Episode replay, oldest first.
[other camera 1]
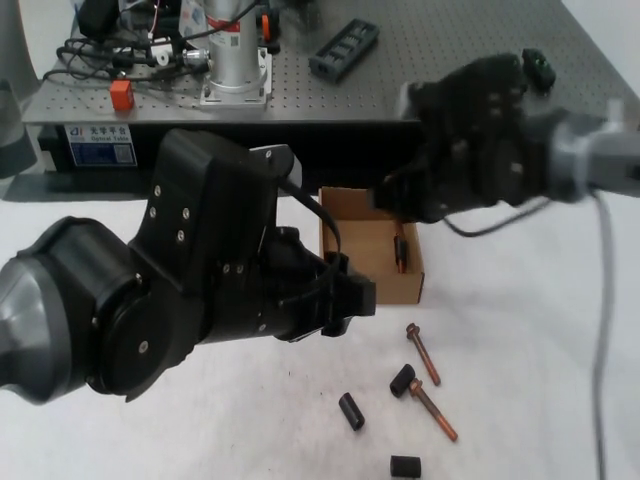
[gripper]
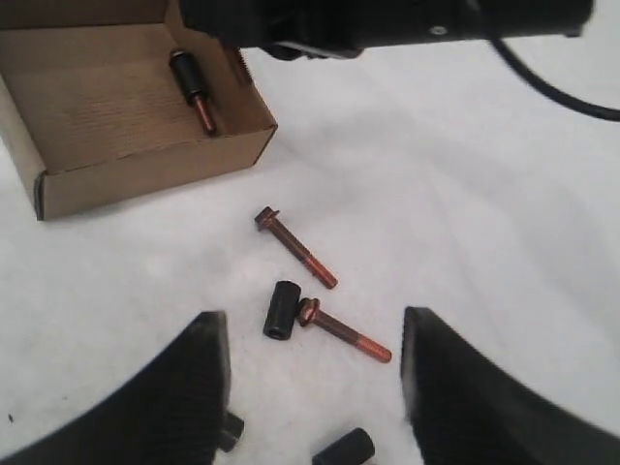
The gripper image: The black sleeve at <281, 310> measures 0.017 m across.
